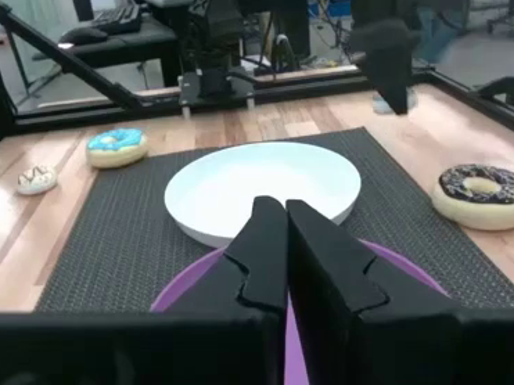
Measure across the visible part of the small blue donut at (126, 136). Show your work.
Real size: about 6.8 cm
Edge pixels: (92, 139), (142, 139)
Size in the image = 142 - 92 = 50 px
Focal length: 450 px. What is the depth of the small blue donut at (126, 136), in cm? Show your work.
Distance = focal length * real size / size in the image = 450 * 6.8 / 50 = 61.2 cm
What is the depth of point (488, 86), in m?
0.633
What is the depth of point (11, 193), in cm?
54.4
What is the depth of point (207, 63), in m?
0.743
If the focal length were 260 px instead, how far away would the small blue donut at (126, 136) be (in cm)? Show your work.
Distance = focal length * real size / size in the image = 260 * 6.8 / 50 = 35.4 cm
